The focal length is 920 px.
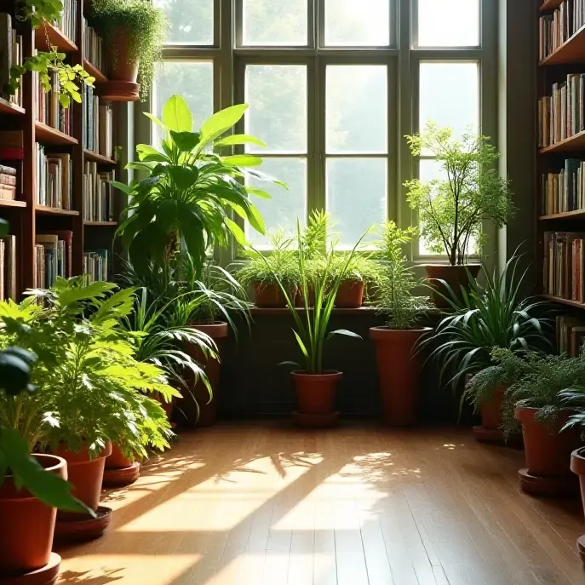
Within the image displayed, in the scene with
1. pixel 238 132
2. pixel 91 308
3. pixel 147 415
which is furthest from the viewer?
pixel 238 132

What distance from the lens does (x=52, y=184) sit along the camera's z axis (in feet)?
14.7

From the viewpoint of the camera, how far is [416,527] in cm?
343

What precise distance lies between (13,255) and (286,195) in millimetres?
2403

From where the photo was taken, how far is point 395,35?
5861 millimetres

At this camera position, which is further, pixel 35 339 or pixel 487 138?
pixel 487 138

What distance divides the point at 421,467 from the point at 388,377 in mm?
1035

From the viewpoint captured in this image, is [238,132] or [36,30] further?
[238,132]

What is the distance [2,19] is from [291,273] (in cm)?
240

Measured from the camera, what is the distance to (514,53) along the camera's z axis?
557 cm

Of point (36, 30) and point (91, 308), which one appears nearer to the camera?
point (36, 30)

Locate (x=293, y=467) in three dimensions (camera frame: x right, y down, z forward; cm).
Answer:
(1, 82, 438)

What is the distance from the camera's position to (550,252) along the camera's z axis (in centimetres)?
523

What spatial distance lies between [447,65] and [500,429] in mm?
2471

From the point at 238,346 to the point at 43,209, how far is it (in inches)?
71.7

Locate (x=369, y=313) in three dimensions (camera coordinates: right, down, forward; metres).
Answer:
(0.47, 0.13, 5.63)

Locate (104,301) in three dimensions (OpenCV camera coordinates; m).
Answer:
(-0.69, 0.03, 3.44)

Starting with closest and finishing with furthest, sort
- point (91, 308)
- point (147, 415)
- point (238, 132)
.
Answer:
1. point (147, 415)
2. point (91, 308)
3. point (238, 132)

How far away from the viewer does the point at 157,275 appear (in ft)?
16.9

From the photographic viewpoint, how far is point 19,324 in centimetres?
281

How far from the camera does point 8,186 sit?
149 inches

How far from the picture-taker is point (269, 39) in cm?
591

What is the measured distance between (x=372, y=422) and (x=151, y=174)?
1952 millimetres
